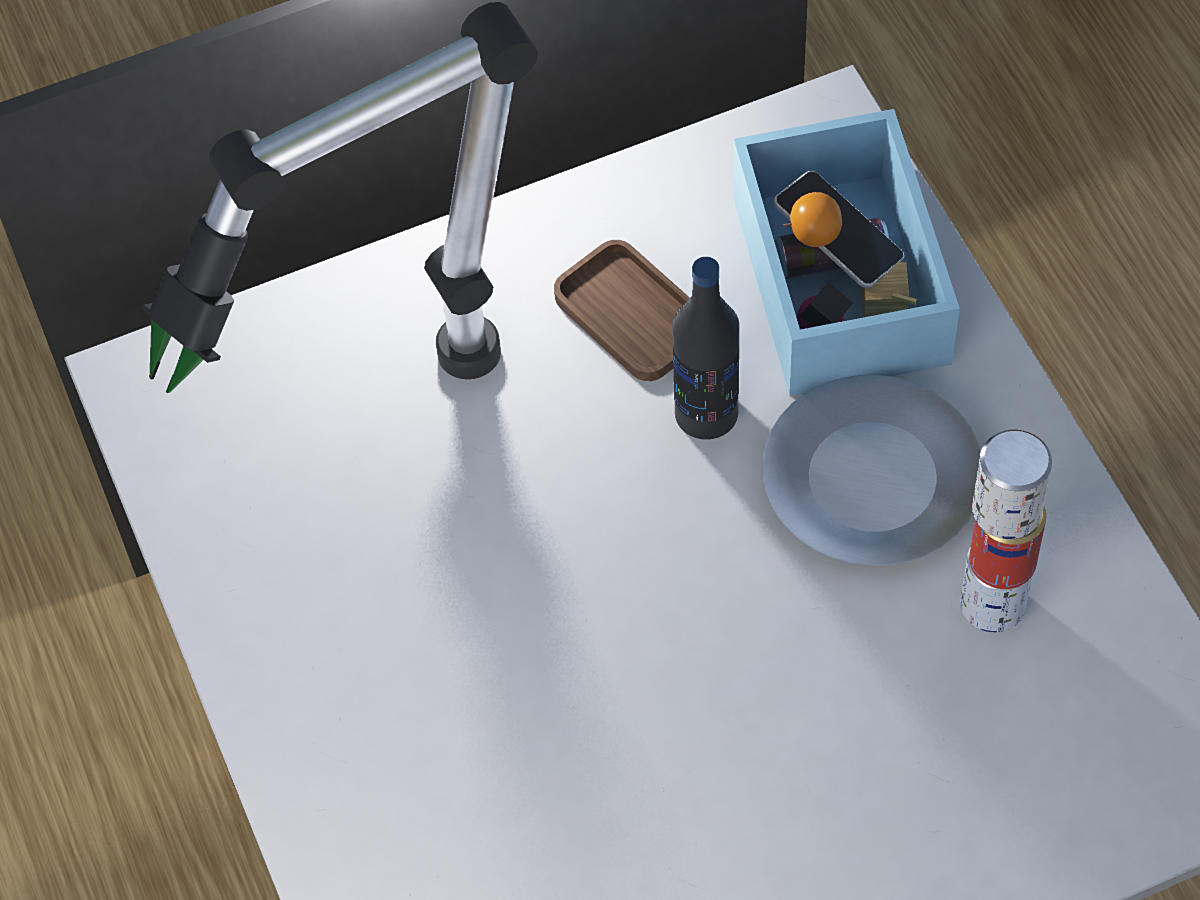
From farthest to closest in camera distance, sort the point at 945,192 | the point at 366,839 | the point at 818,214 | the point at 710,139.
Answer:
1. the point at 945,192
2. the point at 710,139
3. the point at 818,214
4. the point at 366,839

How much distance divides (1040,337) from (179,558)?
1627 millimetres

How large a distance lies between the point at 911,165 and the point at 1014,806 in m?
0.79

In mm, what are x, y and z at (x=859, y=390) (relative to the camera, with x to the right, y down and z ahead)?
(308, -71, 3264)

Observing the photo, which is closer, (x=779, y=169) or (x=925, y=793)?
(x=925, y=793)

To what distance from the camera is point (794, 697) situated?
3.08 m

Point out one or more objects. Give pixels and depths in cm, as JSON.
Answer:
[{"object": "can", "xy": [1011, 484], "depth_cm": 282.9}, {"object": "block", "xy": [826, 307], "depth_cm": 323.1}]

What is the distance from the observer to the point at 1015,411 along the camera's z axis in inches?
128.36

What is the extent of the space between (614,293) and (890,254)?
33.9 centimetres

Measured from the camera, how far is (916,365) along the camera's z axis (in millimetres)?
3283

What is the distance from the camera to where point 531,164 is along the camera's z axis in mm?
3694

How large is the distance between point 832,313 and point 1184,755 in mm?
652

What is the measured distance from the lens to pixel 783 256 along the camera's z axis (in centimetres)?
332.6

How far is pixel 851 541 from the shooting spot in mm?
3166

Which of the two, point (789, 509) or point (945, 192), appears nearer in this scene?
point (789, 509)

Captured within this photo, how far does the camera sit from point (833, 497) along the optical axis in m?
3.20

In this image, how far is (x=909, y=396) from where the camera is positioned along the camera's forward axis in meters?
3.26

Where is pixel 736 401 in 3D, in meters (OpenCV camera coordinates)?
(0.160, -0.057, 3.227)
